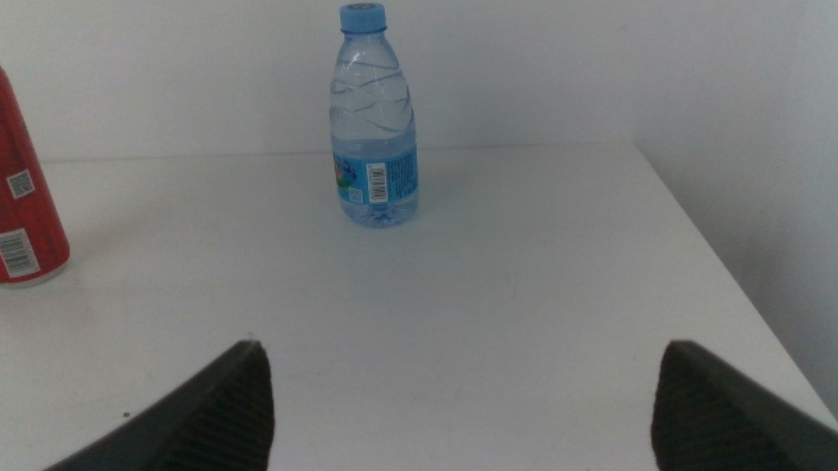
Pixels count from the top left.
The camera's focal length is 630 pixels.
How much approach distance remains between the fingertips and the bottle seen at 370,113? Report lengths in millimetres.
360

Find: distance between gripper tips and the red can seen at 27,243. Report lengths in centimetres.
42.2

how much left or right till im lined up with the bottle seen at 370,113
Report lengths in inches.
left 2.0

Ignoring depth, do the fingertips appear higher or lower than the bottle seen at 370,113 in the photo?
lower

